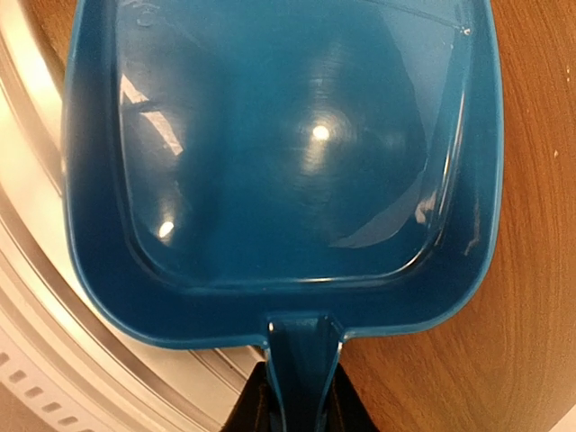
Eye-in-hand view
1. Work out how far the spot at (498, 336) is from the camera's viewpoint.
~5.1 in
2. Work out how far the spot at (199, 167) is from the camera's viewpoint.
~3.2 in
3. Work out how far the spot at (367, 292) is from the camera's viewpoint.
~3.7 in
4. Work out how far the spot at (132, 310) is from the camera's viewpoint.
~2.7 in
